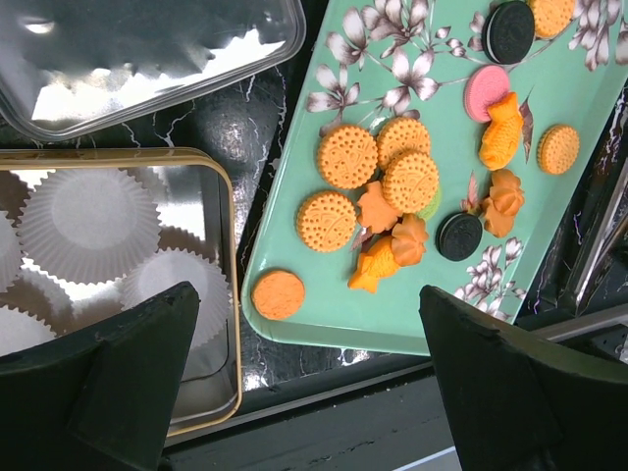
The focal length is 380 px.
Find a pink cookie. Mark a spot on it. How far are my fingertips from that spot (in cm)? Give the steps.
Where the fingertips would meet: pixel (310, 288), depth ≈ 14.9 cm
Pink cookie: pixel (487, 88), depth ≈ 31.5 cm
Ahead = object depth - fingertip depth = 31.5 - 14.9 = 16.6 cm
Right of the fingertips ≈ 14.4 cm
Down from the fingertips ≈ -14.4 cm
Straight-line distance = √(ahead² + right² + down²) = √(16.6² + 14.4² + (-14.4)²) = 26.3 cm
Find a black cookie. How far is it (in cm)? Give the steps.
Pixel: (458, 239)
Opposite edges: (451, 259), (466, 213)
Apparent size = √((466 - 451)² + (259 - 213)²) = 48 px
Real size ≈ 4.4 cm
Distance = focal length × real size / apparent size = 380 × 4.4 / 48 = 34.8 cm
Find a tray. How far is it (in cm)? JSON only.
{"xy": [567, 85], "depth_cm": 35.8}
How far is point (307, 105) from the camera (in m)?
0.273
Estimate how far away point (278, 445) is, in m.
0.366
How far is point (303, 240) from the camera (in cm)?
29.6
